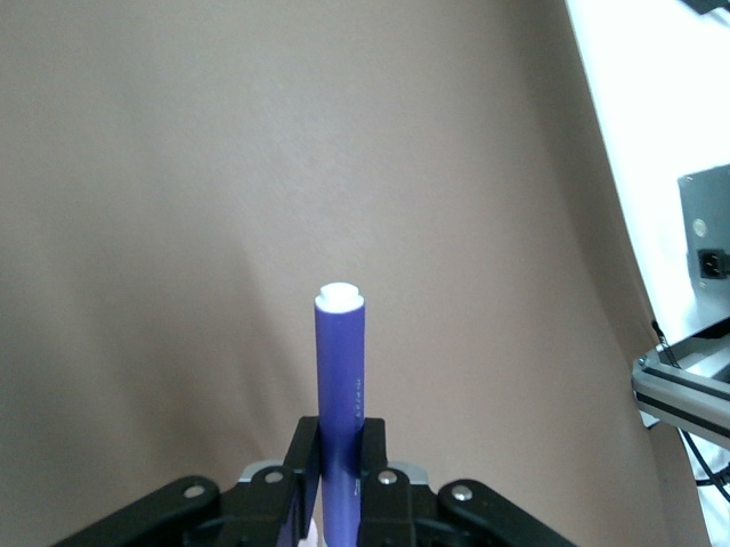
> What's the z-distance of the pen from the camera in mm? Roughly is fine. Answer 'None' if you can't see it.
roughly 139 mm
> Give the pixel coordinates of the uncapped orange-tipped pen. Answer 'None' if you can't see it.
None
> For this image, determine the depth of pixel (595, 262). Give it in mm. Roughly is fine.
roughly 415 mm
